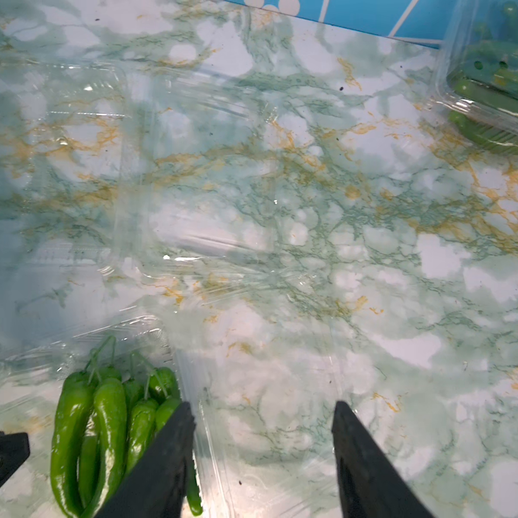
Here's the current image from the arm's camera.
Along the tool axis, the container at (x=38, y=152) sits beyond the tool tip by 23.3 cm.
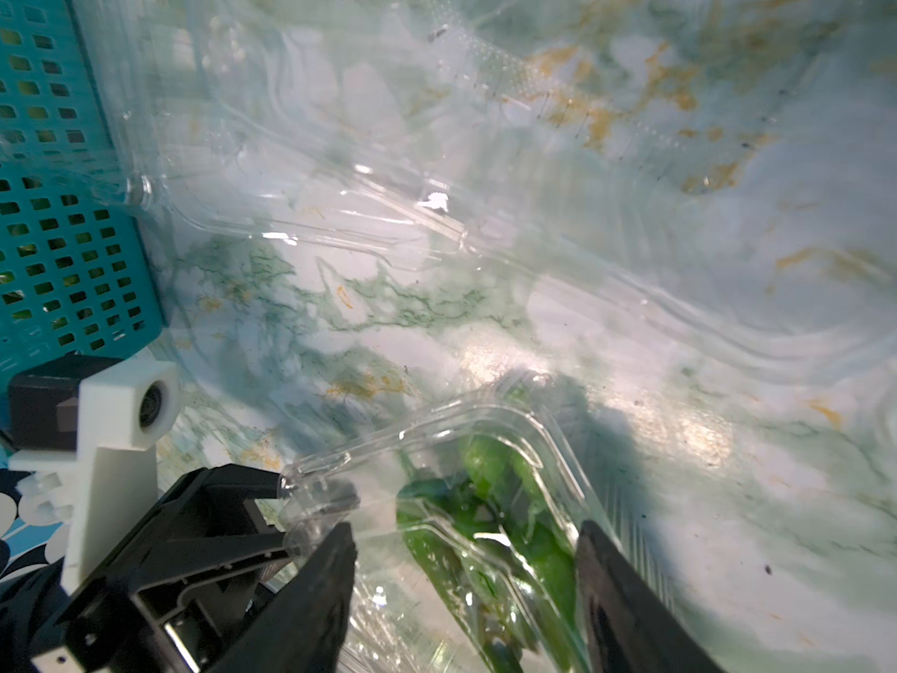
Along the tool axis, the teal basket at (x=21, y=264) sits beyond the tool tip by 13.6 cm.
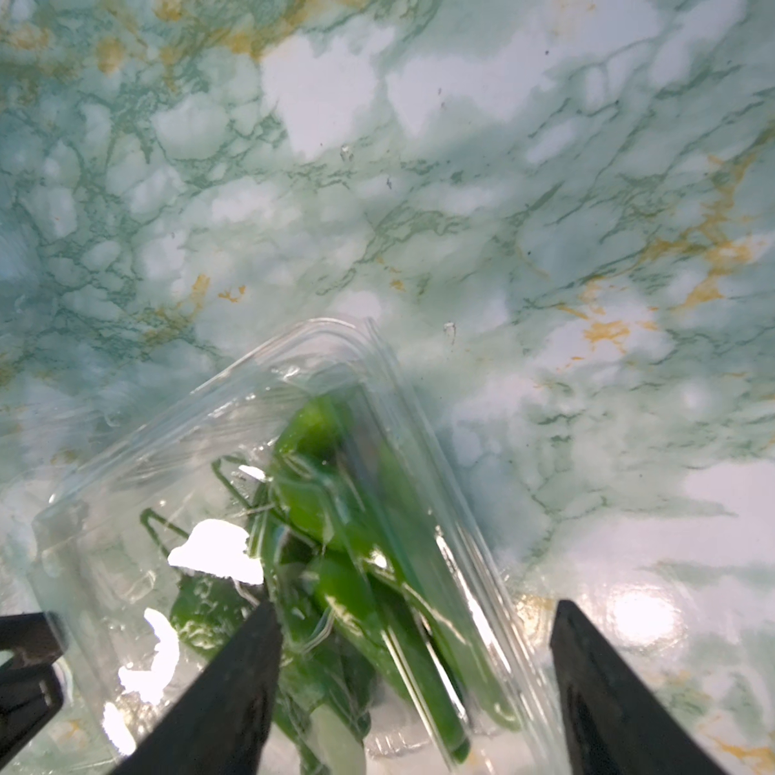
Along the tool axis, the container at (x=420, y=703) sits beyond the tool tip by 2.3 cm.
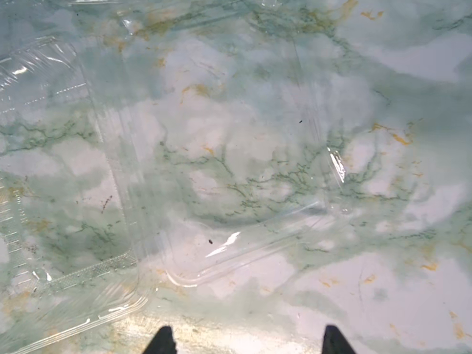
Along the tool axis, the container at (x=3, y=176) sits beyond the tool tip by 16.1 cm.
